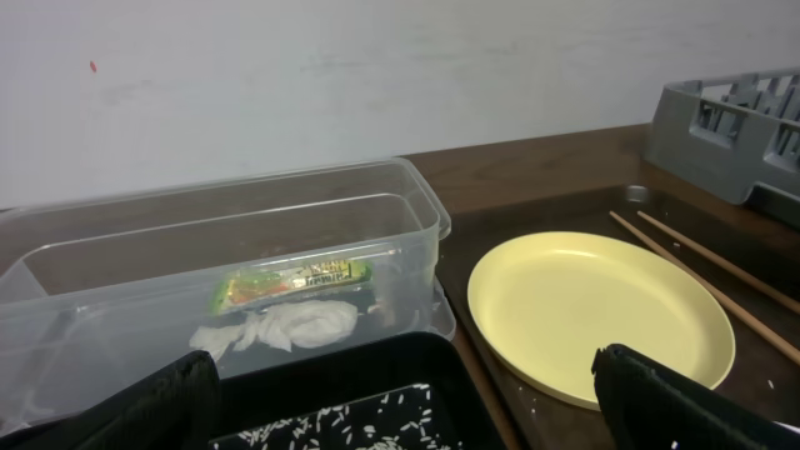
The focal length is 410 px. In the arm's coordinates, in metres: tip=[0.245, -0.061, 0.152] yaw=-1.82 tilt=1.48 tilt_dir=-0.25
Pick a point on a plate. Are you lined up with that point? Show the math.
Plate: pixel (573, 293)
Spot straight below the gripper: below the image
Error right in the image ≈ 0.141 m
Error up in the image ≈ 0.199 m
Image right, in the arm's axes = (cos(yaw), sin(yaw)) = (cos(-1.82), sin(-1.82)) = (-0.247, -0.969)
Image up, in the arm's axes = (-sin(yaw), cos(yaw)) = (0.969, -0.247)
Move = error right * image right + error up * image up = 0.141 * (-0.247, -0.969) + 0.199 * (0.969, -0.247) = (0.158, -0.186) m
New position = tip + move = (0.245, -0.061) + (0.158, -0.186) = (0.403, -0.247) m
Length of the move = sqrt(0.158^2 + (-0.186)^2) = 0.244 m
Lined up (within 0.02 m)? 0.244 >= 0.02, so no
